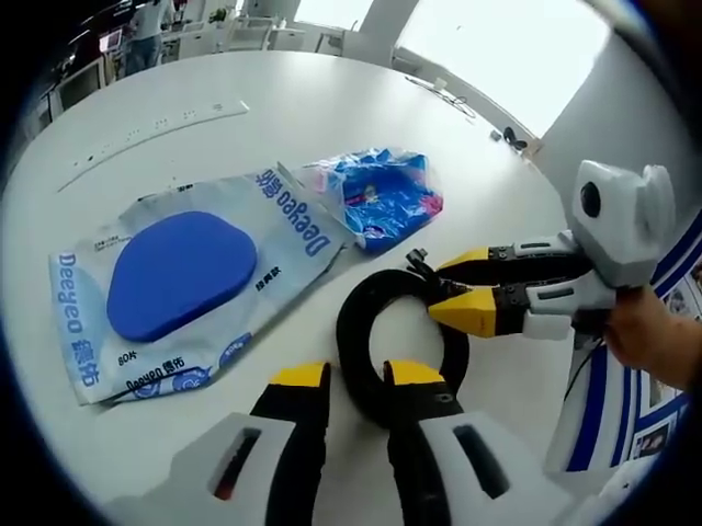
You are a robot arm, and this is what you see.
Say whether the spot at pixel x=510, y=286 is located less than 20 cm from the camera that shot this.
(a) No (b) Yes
(b) Yes
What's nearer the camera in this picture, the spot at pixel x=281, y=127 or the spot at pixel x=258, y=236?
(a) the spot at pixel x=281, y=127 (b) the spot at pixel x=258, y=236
(b) the spot at pixel x=258, y=236
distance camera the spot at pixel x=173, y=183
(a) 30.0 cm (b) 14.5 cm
(b) 14.5 cm
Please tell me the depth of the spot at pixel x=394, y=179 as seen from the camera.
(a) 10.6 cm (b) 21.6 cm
(b) 21.6 cm
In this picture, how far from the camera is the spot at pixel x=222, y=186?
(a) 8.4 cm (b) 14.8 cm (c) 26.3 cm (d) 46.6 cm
(b) 14.8 cm
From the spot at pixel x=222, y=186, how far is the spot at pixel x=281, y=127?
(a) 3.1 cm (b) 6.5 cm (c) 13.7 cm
(c) 13.7 cm
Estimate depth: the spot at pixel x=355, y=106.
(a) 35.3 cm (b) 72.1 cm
(a) 35.3 cm
